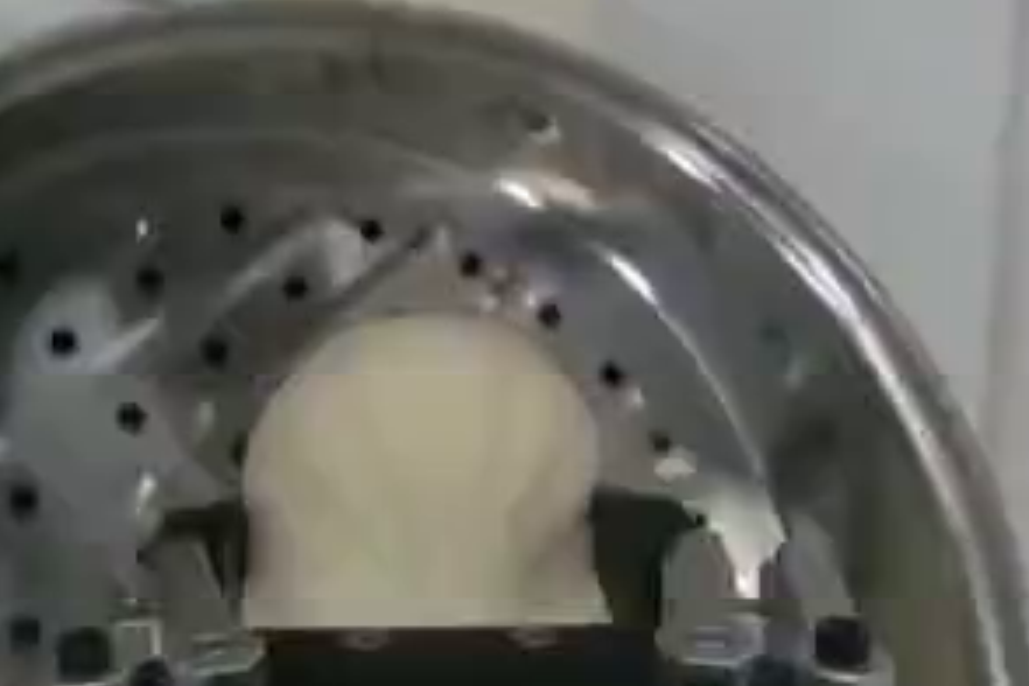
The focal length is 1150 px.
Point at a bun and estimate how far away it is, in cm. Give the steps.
Pixel: (404, 477)
Endpoints: (243, 470), (596, 470)
Span in pixels = 596 − 243 = 353 px
True span ≈ 6.1 cm
Distance from the camera = focal length × true span ÷ span in pixels = 1150 × 6.1 ÷ 353 = 19.9 cm
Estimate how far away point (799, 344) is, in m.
0.252
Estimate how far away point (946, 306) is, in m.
0.501
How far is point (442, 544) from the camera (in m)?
0.181
